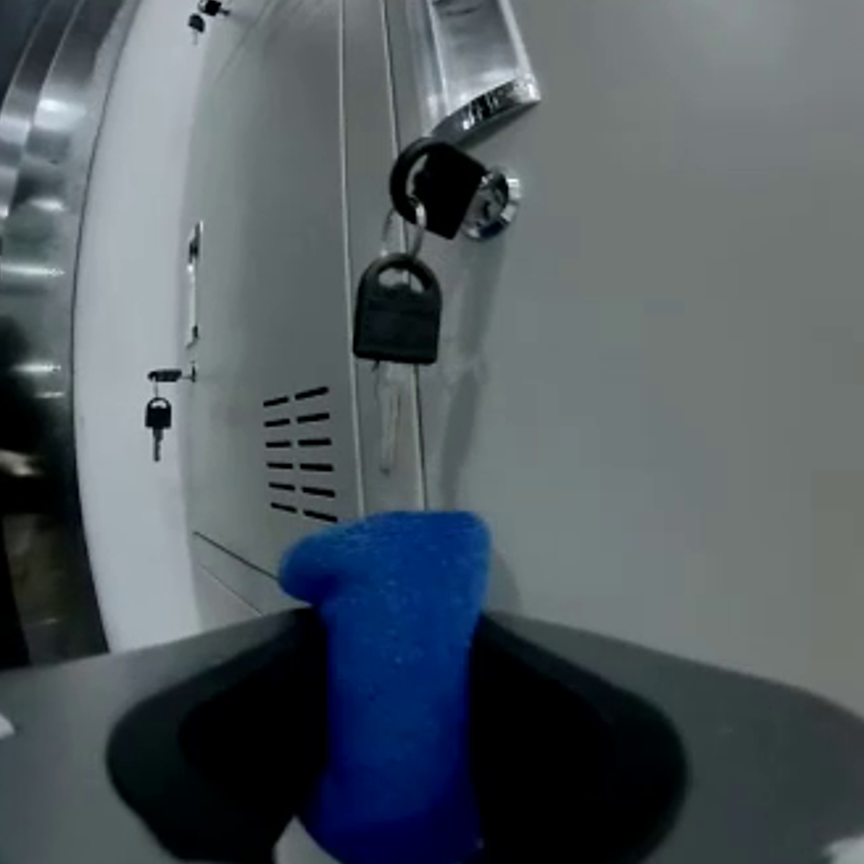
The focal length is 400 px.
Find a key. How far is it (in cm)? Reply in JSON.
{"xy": [156, 412], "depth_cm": 30.3}
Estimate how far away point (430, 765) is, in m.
0.073
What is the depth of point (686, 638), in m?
0.071
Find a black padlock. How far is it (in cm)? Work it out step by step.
Location: (399, 312)
Edge pixels: (354, 310), (441, 310)
Size in pixels = 441 − 354 = 87 px
True size ≈ 2.1 cm
Distance = focal length × true size ÷ size in pixels = 400 × 2.1 ÷ 87 = 9.7 cm
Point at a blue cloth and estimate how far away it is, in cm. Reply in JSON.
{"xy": [393, 688], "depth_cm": 7.5}
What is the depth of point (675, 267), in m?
0.072
